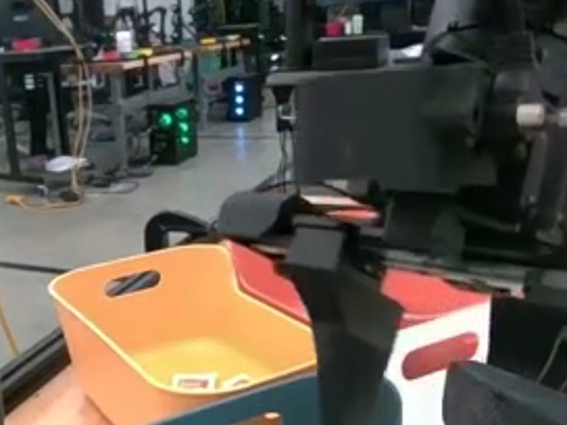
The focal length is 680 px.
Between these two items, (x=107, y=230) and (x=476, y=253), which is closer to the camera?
(x=476, y=253)

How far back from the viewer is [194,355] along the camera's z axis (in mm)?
518

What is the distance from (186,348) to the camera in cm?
52.8

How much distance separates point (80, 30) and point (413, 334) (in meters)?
3.858

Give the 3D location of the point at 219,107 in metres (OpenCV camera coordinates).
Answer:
(-0.455, -0.721, 4.732)

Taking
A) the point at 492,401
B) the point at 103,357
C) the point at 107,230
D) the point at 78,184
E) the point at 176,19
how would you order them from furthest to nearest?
the point at 176,19 → the point at 78,184 → the point at 107,230 → the point at 103,357 → the point at 492,401

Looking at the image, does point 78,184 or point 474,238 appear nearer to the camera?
point 474,238

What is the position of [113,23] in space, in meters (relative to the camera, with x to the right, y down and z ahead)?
(-1.025, -1.132, 4.033)

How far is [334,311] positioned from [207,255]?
0.979 ft

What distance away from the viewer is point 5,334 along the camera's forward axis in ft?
6.481

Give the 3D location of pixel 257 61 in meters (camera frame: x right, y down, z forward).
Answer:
(-0.200, -1.021, 4.735)

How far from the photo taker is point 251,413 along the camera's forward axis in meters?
0.308

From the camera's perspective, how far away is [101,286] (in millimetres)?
485

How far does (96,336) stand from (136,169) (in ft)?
11.884

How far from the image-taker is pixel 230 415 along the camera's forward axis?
0.990 feet

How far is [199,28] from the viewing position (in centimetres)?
460.2

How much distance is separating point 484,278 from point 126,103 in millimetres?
3756

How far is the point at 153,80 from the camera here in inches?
168.68

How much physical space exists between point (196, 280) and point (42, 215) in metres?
2.744

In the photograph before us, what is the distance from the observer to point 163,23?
4.535 m

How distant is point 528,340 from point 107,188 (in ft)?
11.280

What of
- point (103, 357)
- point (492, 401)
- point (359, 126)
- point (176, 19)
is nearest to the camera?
point (492, 401)

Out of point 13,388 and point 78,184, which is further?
point 78,184
